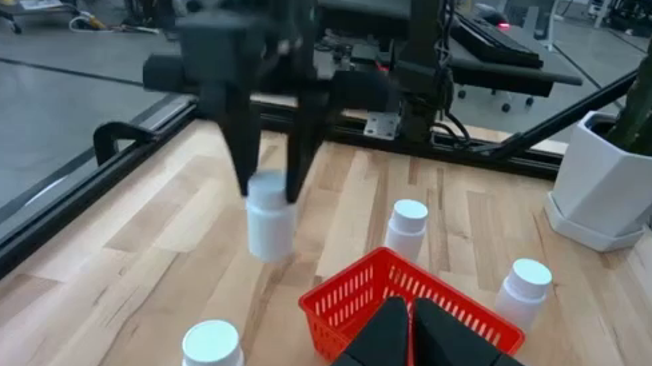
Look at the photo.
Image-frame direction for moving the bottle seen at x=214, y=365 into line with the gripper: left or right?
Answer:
right
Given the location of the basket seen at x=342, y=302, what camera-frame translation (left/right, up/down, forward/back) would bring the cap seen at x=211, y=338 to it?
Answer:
80 millimeters to the right, 10 millimeters up, 100 millimeters forward
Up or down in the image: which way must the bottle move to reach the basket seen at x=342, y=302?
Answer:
up
